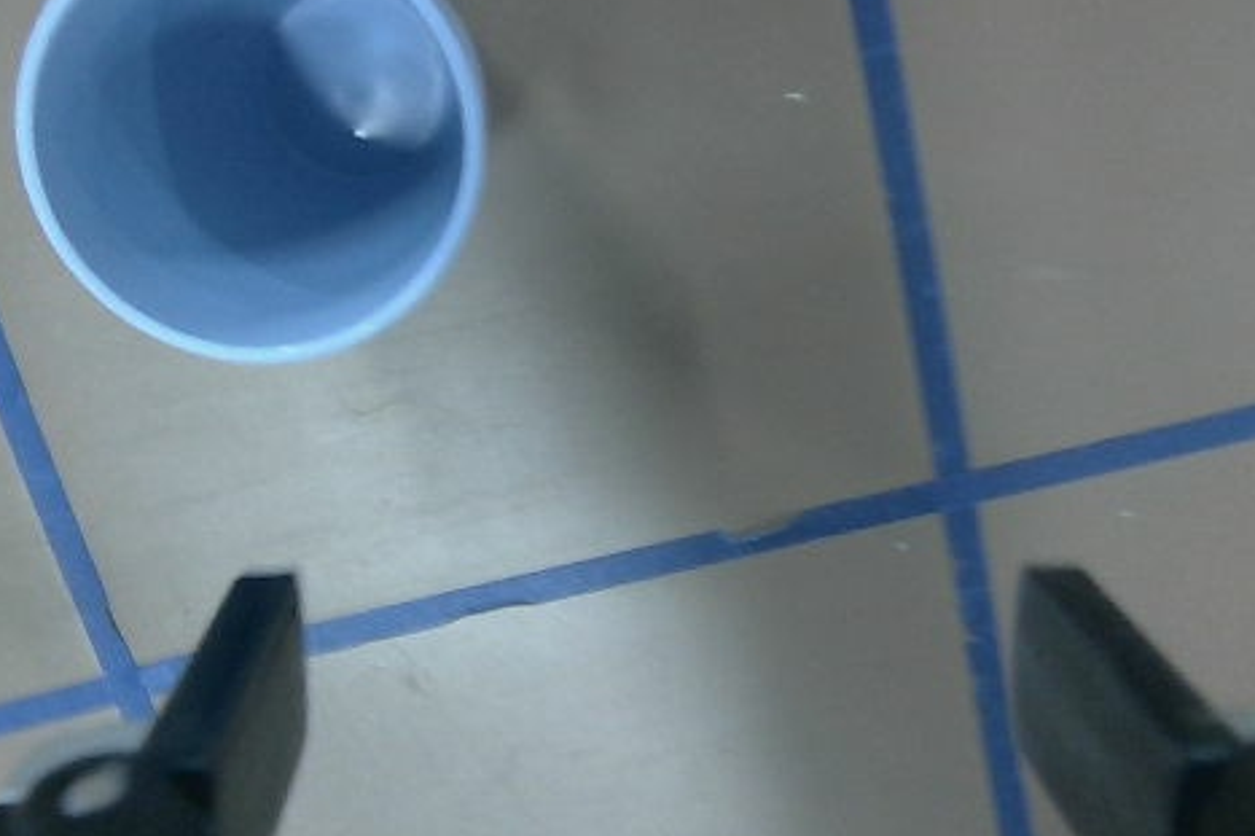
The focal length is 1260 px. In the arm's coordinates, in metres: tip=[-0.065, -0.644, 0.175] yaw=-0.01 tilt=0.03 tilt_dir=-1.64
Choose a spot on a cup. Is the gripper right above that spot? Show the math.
Cup: at (251, 111)
Going straight down, the gripper lands at: (627, 287)
Offset right in the image ~ -0.091 m
Offset up in the image ~ 0.049 m
Image right, in the arm's axes = (cos(yaw), sin(yaw)) = (cos(-0.01), sin(-0.01)) = (1.000, -0.010)
Image up, in the arm's axes = (-sin(yaw), cos(yaw)) = (0.010, 1.000)
Move = offset right * image right + offset up * image up = -0.091 * (1.000, -0.010) + 0.049 * (0.010, 1.000) = (-0.091, 0.050) m
Target = tip + move = (-0.065, -0.644) + (-0.091, 0.050) = (-0.156, -0.594) m
Distance to move = sqrt((-0.091)**2 + 0.050**2) = 0.104 m
Lined up (within 0.02 m)? 0.104 >= 0.02, so no
